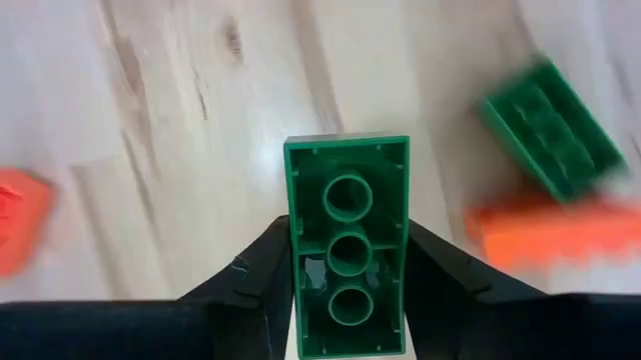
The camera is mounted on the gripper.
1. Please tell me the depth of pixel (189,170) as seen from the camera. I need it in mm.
211
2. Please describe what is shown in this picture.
A black gripper holds a green toy building block with its hollow underside visible, above a pale wood-grain surface on which another green block and some blurry orange-red pieces lie.
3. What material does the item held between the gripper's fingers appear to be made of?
Hard, glossy plastic.
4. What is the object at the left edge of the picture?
It is a blurry orange-red piece, which appears to be a toy block.
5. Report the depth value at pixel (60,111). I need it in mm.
220
